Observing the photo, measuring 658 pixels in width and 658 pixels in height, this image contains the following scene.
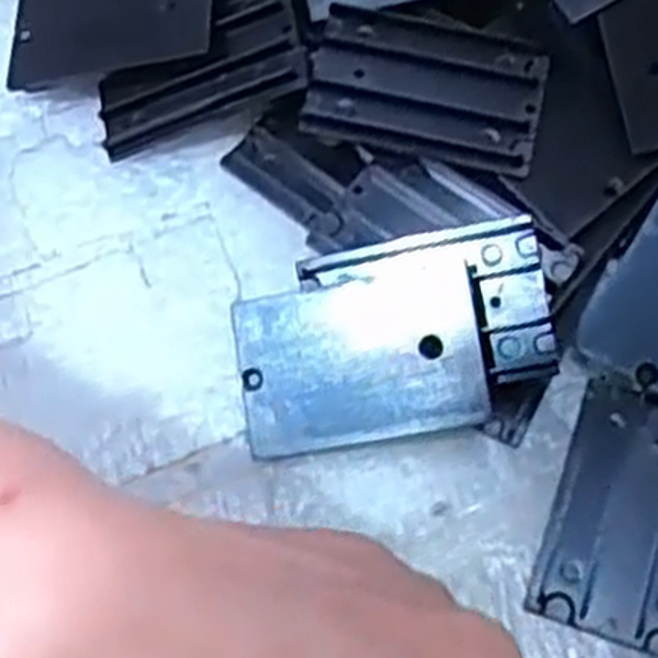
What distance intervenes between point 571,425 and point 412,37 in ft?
0.328

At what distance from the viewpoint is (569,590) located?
25.3cm

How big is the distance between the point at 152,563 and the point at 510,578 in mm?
106

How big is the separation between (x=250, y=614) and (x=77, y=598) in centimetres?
2.5

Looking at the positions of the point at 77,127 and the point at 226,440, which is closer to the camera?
the point at 226,440

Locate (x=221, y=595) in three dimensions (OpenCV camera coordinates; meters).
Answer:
(-0.016, 0.040, 0.177)

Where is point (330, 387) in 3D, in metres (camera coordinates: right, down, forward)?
(0.000, 0.013, 0.267)

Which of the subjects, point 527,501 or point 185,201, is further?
point 185,201

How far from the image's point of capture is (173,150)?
298 mm

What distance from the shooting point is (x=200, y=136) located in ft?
0.972

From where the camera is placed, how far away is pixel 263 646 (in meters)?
0.171

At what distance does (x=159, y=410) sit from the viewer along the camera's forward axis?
271 millimetres

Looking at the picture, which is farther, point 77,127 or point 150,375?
point 77,127

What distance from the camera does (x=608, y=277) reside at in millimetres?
274

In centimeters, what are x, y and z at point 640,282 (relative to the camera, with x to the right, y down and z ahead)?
(7.2, -1.1, 27.2)

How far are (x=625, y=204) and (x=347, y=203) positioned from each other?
0.066m

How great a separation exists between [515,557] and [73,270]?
0.409 ft

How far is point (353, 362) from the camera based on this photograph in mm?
265

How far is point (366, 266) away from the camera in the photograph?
26.8 centimetres

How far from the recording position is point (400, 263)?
0.266 m

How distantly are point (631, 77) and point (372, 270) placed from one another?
7.6 cm
